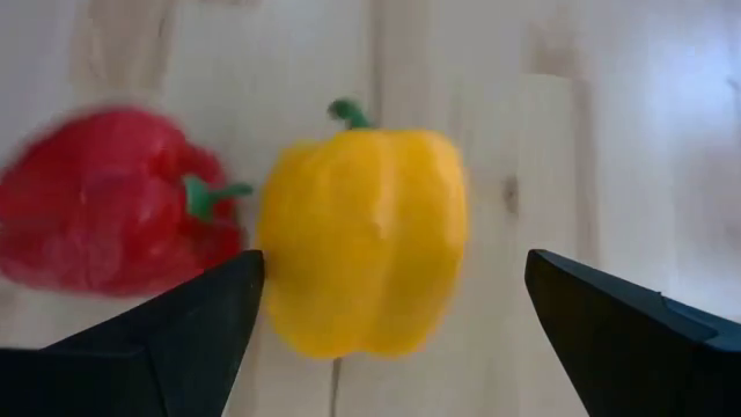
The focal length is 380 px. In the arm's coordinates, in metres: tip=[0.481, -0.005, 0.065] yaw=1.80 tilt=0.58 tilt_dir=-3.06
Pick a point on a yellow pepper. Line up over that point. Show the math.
Yellow pepper: pixel (364, 255)
Going straight down, the gripper lands at: (404, 274)
Error right in the picture ≈ -0.012 m
Error up in the picture ≈ 0.005 m
Picture right, in the arm's axes = (cos(yaw), sin(yaw)) = (cos(1.80), sin(1.80)) = (-0.227, 0.974)
Picture up, in the arm's axes = (-sin(yaw), cos(yaw)) = (-0.974, -0.227)
Move = error right × picture right + error up × picture up = -0.012 × (-0.227, 0.974) + 0.005 × (-0.974, -0.227) = (-0.002, -0.013) m
Target = tip + move = (0.481, -0.005) + (-0.002, -0.013) = (0.479, -0.018) m
Distance to move = √((-0.002)² + (-0.013)²) = 0.013 m
Lined up before moving (within 0.02 m)? 0.013 < 0.02, so yes
